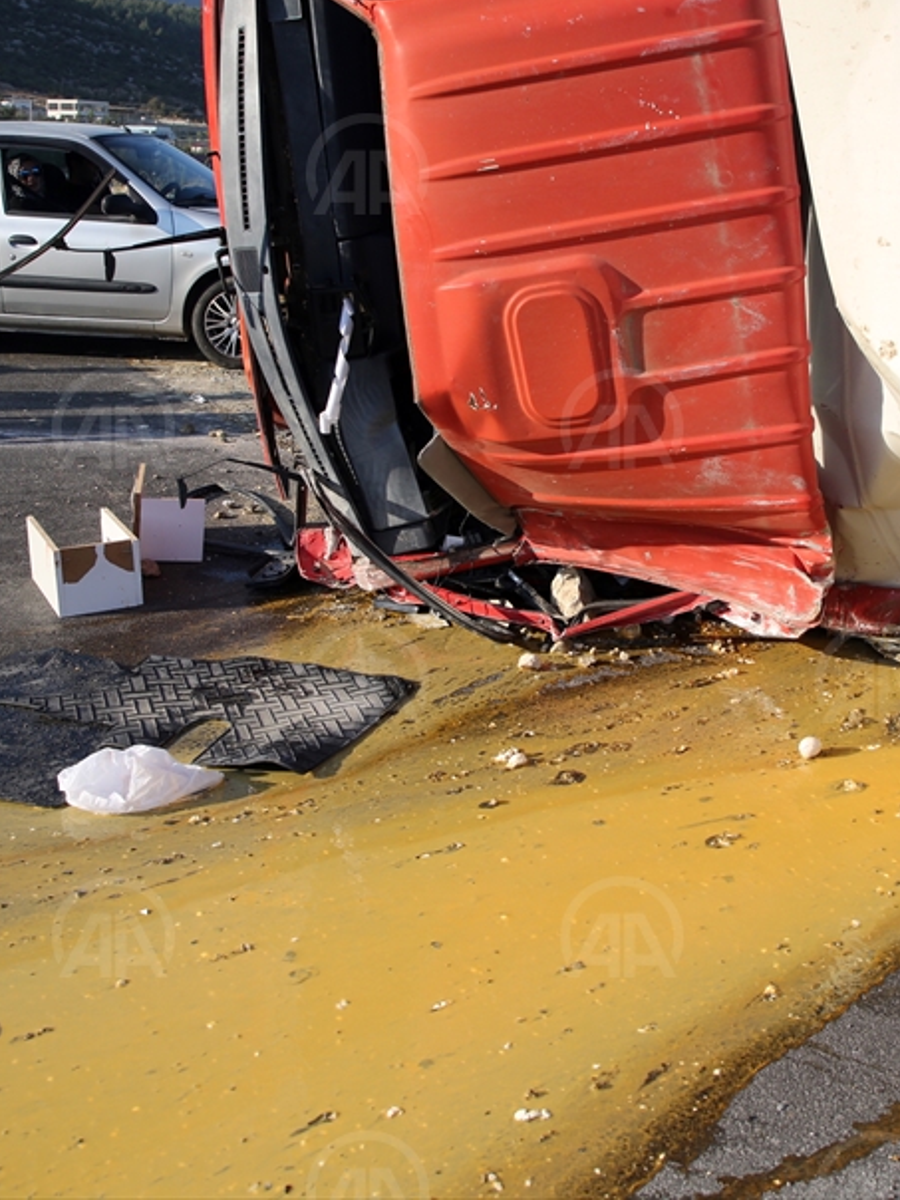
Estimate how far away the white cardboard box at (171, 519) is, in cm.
493.4
